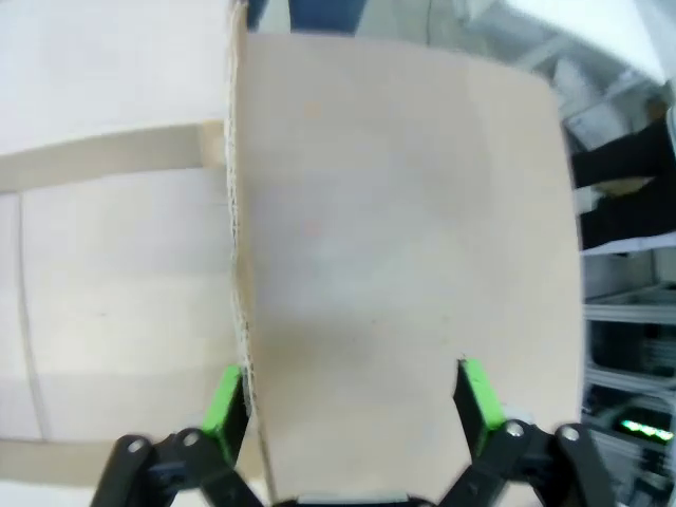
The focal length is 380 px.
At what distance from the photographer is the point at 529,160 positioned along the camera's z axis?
41.9 centimetres

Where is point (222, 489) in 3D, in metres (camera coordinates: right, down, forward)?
(-0.028, 0.055, 0.079)

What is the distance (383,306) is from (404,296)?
0.023 metres

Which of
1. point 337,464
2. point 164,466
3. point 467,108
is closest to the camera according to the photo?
point 164,466

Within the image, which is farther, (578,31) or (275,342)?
(578,31)

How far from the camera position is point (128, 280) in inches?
11.90

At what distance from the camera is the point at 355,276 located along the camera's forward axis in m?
0.356

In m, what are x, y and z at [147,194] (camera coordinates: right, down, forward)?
(-0.171, -0.060, 0.310)

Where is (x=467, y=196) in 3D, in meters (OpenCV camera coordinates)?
(0.138, -0.070, 0.391)

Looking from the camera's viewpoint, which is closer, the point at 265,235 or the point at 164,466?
the point at 164,466

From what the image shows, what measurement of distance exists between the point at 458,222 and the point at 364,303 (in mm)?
133

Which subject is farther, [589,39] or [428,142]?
[589,39]

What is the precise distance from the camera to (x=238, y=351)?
324mm

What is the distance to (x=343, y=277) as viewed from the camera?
0.353 metres

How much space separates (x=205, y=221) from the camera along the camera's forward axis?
0.322 m

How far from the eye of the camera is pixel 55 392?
0.277m

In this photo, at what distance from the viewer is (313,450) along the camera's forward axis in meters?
0.337

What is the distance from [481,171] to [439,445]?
30.2 cm

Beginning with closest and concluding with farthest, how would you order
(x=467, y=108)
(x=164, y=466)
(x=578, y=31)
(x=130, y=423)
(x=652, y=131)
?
(x=164, y=466) → (x=130, y=423) → (x=467, y=108) → (x=578, y=31) → (x=652, y=131)

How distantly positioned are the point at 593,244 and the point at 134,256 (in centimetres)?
130.8

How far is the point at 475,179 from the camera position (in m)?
0.396

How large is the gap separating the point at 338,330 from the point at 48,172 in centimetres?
29.8

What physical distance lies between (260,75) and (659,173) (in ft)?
3.540
